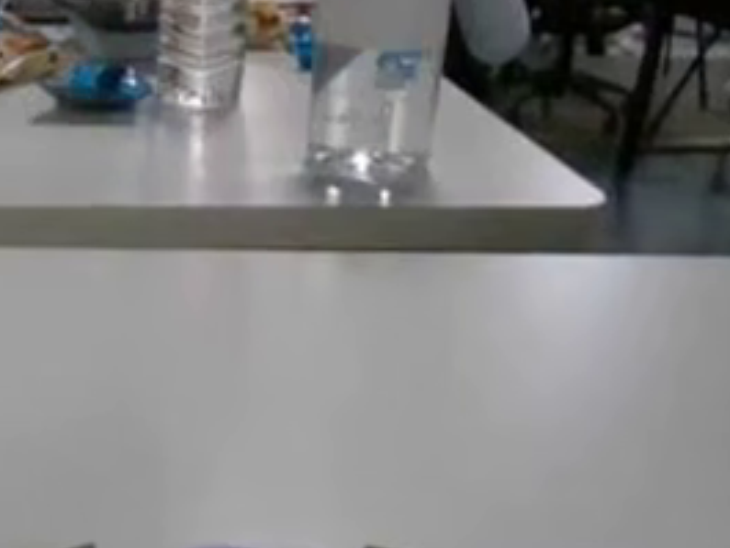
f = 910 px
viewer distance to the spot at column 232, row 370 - 12.2 in
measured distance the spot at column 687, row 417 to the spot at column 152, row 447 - 6.8 in
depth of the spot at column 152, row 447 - 10.4 in
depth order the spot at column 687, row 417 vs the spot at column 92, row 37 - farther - the spot at column 92, row 37
